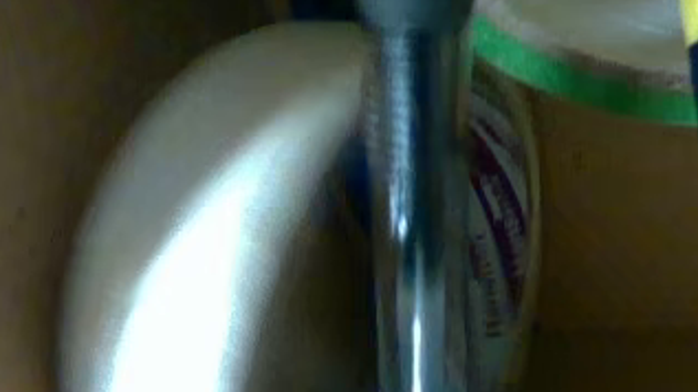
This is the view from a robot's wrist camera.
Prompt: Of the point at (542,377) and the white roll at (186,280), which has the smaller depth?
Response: The white roll at (186,280)

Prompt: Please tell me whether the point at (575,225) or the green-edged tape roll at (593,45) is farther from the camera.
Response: The point at (575,225)

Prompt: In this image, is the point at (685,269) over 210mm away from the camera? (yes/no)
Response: No

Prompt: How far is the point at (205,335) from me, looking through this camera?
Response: 84mm

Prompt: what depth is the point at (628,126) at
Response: 135mm

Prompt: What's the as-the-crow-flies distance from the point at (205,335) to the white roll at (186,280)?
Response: 7mm

